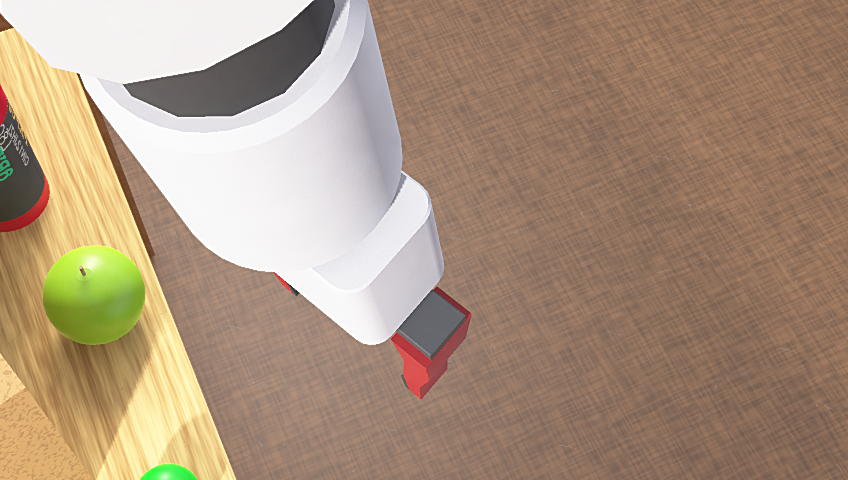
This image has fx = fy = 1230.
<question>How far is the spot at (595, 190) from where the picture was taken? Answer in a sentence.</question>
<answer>The distance from the camera to the spot at (595, 190) comes out to 183.1 centimeters.</answer>
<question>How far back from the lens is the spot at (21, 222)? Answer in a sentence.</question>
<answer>The camera is separated from the spot at (21, 222) by 88.9 centimeters.</answer>
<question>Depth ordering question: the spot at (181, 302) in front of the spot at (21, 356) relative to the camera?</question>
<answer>No</answer>
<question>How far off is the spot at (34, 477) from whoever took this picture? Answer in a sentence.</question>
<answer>The z-distance from the camera to the spot at (34, 477) is 74.0 centimeters.</answer>
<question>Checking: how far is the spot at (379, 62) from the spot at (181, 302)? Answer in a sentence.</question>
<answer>The distance of the spot at (379, 62) from the spot at (181, 302) is about 150.5 centimeters.</answer>
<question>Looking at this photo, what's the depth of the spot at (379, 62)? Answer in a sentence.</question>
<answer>The camera sees the spot at (379, 62) at a depth of 27.1 centimeters.</answer>
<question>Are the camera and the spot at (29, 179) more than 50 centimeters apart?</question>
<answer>Yes</answer>
